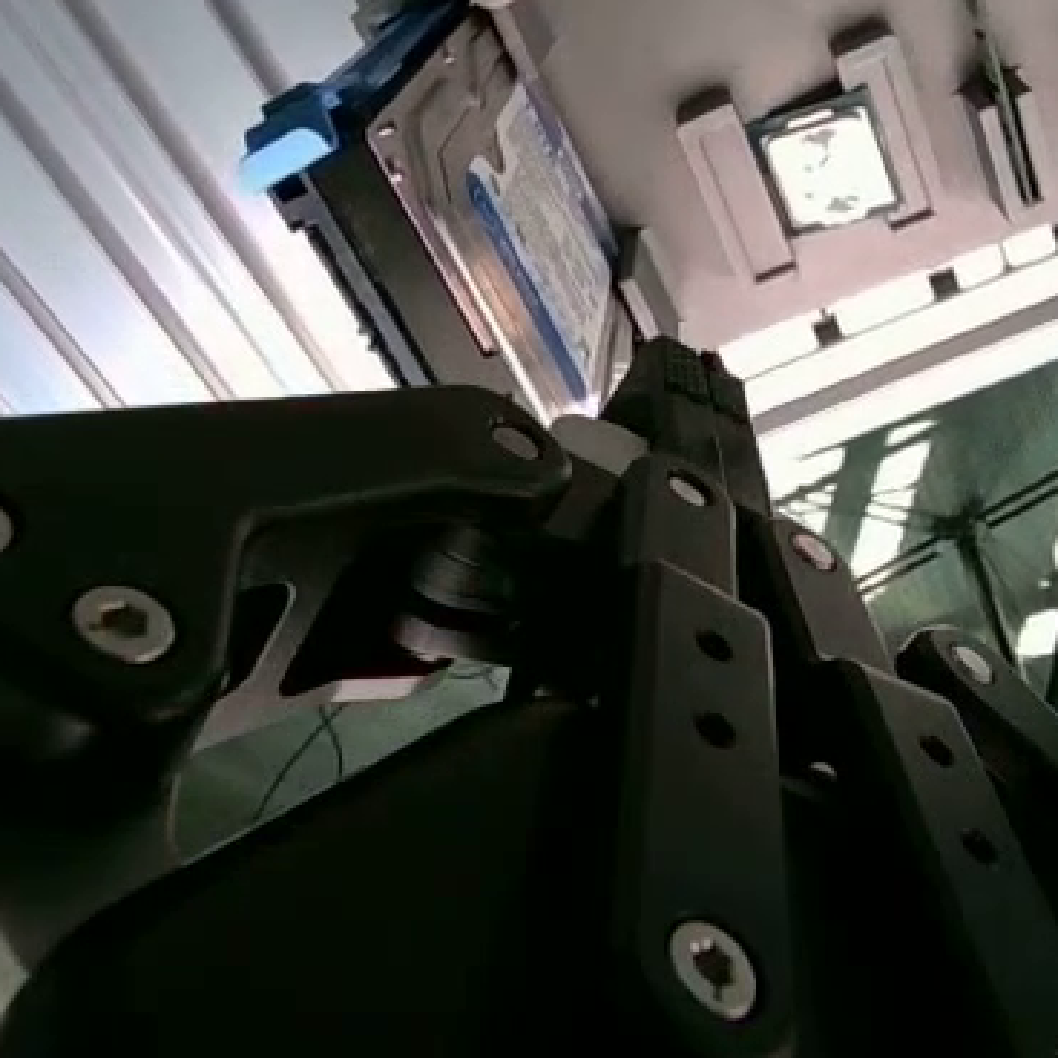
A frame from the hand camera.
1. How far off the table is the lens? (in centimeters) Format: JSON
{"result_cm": 35}
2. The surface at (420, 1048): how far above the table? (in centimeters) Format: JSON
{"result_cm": 32}
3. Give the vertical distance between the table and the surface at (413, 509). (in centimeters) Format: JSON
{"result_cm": 27}
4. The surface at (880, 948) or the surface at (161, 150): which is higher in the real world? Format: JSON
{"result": "surface at (880, 948)"}
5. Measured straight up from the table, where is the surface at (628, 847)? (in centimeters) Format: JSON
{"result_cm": 30}
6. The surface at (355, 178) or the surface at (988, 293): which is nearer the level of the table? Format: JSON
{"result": "surface at (988, 293)"}
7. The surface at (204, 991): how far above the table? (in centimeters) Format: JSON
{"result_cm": 32}
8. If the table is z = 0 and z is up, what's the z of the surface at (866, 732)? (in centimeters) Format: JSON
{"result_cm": 28}
